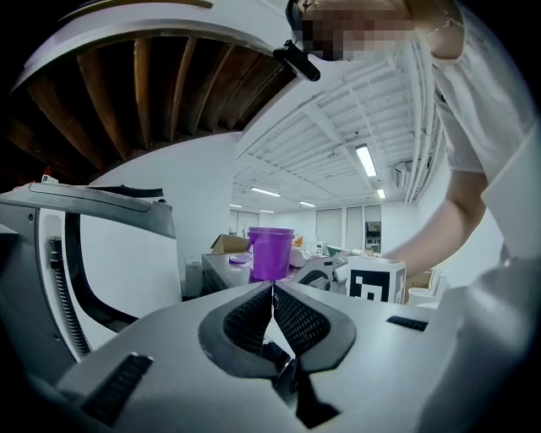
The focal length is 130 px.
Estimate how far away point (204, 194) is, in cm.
147.8
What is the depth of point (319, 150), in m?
2.388
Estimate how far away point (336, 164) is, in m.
2.829
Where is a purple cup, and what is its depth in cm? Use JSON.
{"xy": [271, 252], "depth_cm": 39.0}
